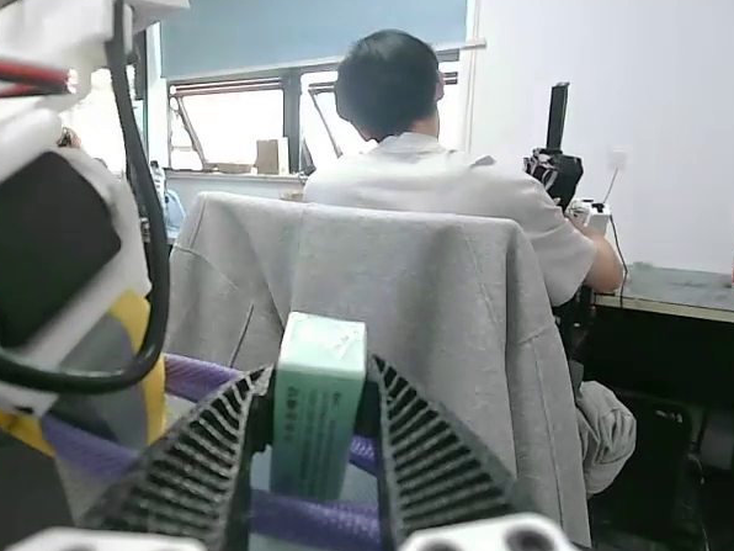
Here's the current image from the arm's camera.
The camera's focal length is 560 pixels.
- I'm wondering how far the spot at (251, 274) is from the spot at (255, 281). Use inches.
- 0.4 in
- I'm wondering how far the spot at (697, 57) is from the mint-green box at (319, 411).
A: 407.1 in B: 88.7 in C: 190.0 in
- B: 88.7 in
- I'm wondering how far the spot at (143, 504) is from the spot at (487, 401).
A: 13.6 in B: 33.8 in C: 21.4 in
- C: 21.4 in
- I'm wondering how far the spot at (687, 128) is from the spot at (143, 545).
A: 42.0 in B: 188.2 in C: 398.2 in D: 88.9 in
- D: 88.9 in
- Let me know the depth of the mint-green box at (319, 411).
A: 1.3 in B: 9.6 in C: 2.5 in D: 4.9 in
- D: 4.9 in
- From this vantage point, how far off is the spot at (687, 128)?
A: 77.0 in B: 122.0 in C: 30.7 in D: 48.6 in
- A: 77.0 in
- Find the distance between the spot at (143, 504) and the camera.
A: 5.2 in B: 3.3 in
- B: 3.3 in
